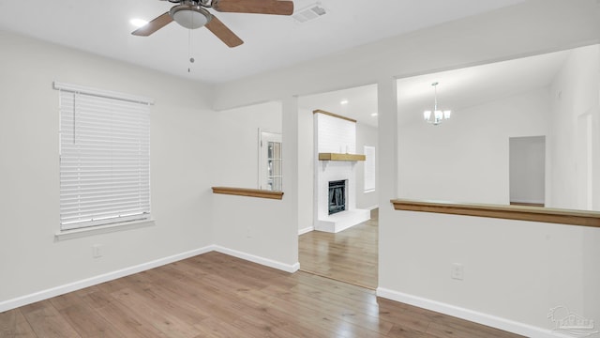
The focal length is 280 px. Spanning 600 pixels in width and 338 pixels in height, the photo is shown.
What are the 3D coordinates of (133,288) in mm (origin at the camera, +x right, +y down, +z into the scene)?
(-1819, 1307, 3043)

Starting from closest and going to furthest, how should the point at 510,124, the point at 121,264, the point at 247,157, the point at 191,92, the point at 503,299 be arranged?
the point at 503,299 < the point at 121,264 < the point at 191,92 < the point at 247,157 < the point at 510,124

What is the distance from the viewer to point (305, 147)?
18.1 feet

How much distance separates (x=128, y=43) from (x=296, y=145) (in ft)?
6.84

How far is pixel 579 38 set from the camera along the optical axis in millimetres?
1991

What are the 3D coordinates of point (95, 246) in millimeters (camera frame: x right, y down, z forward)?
(-2318, 875, 3150)

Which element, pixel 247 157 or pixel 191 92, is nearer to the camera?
pixel 191 92

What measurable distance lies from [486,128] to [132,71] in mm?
7641

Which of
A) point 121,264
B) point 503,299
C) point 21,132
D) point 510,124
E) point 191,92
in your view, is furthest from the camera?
point 510,124

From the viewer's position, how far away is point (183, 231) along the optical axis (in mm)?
4023

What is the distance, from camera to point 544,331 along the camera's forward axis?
2104mm

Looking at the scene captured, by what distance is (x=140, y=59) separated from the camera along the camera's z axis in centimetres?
330

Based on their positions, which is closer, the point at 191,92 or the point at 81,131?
the point at 81,131

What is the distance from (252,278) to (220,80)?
2796mm

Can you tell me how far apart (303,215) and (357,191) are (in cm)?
251

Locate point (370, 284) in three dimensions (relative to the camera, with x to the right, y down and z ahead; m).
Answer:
(0.78, 1.28, 3.08)

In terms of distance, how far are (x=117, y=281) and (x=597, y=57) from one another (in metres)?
5.77

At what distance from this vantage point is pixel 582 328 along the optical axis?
6.52 feet

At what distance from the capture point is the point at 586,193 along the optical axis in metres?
3.42

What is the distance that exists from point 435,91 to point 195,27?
4745mm

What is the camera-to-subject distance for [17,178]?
2.66m

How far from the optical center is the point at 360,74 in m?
2.92

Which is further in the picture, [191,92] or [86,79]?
[191,92]
